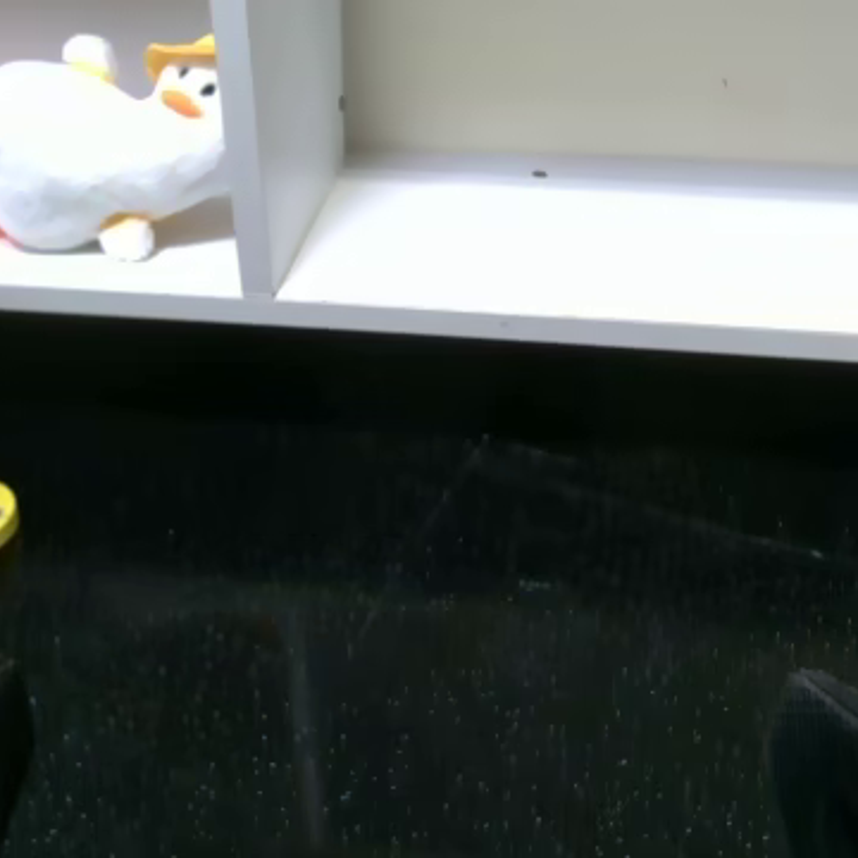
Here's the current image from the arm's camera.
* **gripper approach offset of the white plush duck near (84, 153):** 24.8 cm
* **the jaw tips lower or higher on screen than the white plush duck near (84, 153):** lower
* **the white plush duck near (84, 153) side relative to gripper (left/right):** left
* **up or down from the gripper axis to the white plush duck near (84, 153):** up
